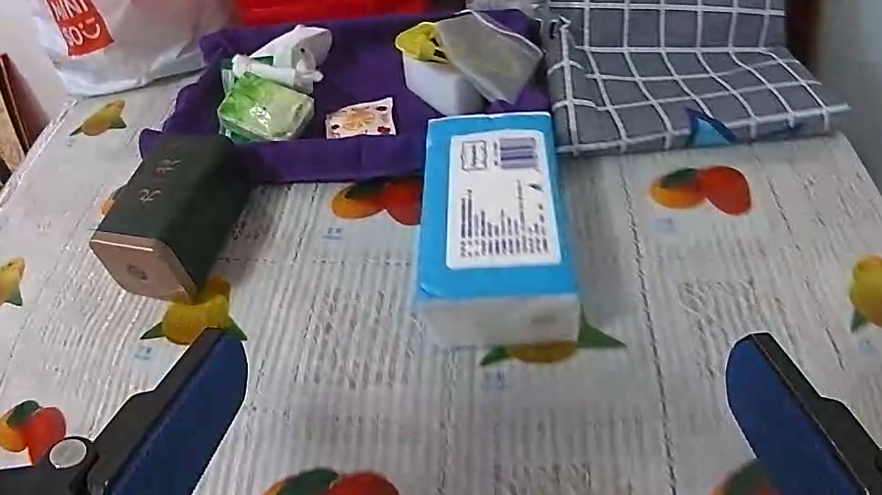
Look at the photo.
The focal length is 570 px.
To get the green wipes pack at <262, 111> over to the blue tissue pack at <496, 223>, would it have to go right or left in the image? Right
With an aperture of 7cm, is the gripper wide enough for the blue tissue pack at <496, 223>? Nope
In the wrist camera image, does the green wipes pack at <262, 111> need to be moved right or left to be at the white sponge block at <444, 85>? Right
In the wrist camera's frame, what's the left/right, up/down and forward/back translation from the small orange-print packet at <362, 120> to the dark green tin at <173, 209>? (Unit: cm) Left by 11cm, down by 7cm, back by 15cm
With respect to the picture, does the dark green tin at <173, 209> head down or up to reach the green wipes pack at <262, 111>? Up
